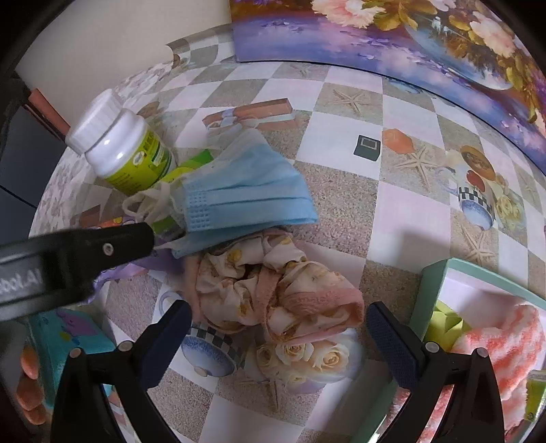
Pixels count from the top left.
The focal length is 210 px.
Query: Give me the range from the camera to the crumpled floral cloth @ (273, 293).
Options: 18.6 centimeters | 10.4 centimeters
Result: 10.4 centimeters
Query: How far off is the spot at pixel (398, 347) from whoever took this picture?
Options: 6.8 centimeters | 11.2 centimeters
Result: 6.8 centimeters
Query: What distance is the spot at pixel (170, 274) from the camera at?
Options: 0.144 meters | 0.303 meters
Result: 0.144 meters
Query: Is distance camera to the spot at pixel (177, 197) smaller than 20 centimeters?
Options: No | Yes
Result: Yes
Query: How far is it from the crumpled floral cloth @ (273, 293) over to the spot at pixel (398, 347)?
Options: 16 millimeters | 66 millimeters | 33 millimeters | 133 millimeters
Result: 66 millimeters
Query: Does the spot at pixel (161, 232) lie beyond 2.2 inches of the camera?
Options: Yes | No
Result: Yes
